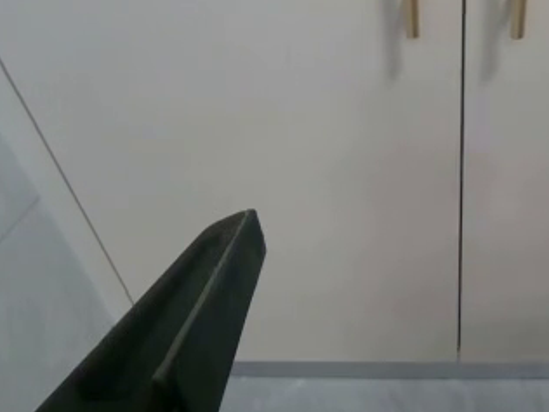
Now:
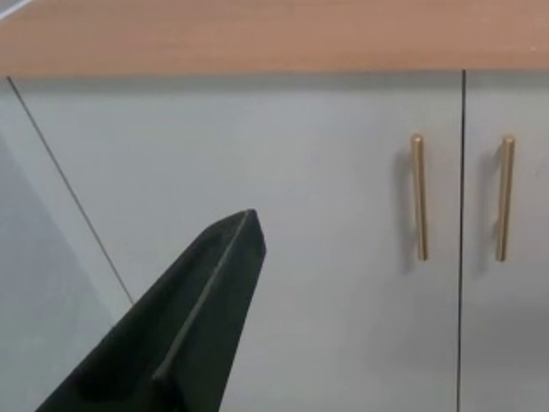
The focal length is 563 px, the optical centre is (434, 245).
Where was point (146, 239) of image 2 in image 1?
[46, 13]
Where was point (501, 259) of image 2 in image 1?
[517, 38]
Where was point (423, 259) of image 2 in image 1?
[412, 40]
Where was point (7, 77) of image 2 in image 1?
out of view
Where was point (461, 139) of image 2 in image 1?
out of view
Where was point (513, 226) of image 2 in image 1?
out of view
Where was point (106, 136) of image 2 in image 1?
out of view
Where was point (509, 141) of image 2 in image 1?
out of view
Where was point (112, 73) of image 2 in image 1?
out of view
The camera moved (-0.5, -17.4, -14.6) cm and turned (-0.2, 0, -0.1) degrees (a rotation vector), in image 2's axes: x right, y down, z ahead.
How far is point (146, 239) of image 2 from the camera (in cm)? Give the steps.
Match in image 1: (46, 13)
Lens distortion: too large to triangulate
Depth ≈ 57.0 cm
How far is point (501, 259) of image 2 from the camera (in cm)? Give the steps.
Match in image 1: (517, 38)
Lens distortion: small
With the camera's turn undone = (517, 38) rotated by (0.2, 0, 0.1) degrees = (517, 36)
Disparity in y = 36 - 259 = -223 px
Pixels from centre = 36 - 245 = -209 px
Depth = (focal length · move down - pixels from centre · move ahead) / disparity = (563 · (-17.4) - (-209) · (-14.6)) / (-223) = (-9796.2 - 3051.4) / (-223) = -12847.6 / (-223) = 57.6 cm
